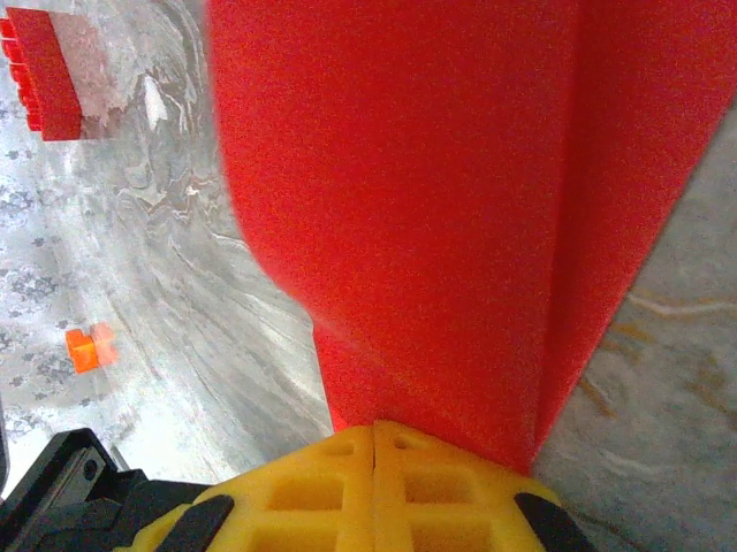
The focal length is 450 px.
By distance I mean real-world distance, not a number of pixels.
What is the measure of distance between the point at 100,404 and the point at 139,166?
1.753 ft

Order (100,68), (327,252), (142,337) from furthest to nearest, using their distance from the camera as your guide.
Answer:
1. (142,337)
2. (100,68)
3. (327,252)

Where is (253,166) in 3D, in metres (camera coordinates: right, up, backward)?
(-0.029, 0.027, -0.111)

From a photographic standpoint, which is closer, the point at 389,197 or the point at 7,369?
the point at 389,197

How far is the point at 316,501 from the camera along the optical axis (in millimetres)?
72

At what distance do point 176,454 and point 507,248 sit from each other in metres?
0.285

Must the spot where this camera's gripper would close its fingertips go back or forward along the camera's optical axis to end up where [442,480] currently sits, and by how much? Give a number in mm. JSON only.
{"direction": "back", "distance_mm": 22}

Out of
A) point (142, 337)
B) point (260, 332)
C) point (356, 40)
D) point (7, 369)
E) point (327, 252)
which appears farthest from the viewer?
point (7, 369)

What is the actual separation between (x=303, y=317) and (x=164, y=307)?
0.132 meters

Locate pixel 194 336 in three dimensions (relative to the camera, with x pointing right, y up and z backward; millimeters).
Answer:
(-74, -25, -188)

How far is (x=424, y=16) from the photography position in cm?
6.2

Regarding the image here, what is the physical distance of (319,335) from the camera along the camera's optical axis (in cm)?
10.7

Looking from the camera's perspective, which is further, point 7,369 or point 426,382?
point 7,369

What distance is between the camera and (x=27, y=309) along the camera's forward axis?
0.586 meters

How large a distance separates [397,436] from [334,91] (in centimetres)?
6.4

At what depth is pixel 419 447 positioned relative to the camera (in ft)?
0.259

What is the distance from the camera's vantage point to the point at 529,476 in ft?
0.225

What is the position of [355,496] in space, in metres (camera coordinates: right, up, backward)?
(-0.002, -0.032, -0.064)

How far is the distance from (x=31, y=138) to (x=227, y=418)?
1.493ft

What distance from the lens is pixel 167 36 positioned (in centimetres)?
13.4

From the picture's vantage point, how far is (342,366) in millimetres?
101

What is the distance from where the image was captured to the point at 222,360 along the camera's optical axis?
0.167 meters

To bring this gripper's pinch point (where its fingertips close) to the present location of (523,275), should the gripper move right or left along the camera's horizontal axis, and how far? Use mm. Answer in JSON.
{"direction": "right", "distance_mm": 20}

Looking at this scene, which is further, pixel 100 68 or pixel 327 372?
pixel 100 68

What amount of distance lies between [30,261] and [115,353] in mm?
328

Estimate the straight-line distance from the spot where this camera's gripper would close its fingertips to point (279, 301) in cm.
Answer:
4.7

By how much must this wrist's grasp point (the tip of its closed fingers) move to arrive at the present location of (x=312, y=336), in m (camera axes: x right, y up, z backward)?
(-0.015, 0.021, -0.018)
